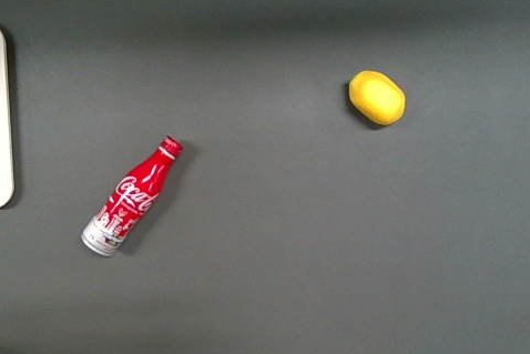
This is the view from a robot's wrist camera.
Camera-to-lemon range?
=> 55.9 centimeters
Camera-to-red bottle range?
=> 57.8 centimeters
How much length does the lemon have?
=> 8.6 centimeters
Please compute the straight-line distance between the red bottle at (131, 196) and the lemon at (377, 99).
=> 35.1 centimeters
